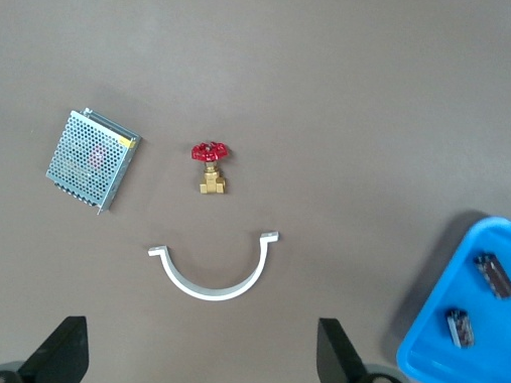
The Euclidean distance from the gripper fingertips to the red-handled brass valve is 16 inches.
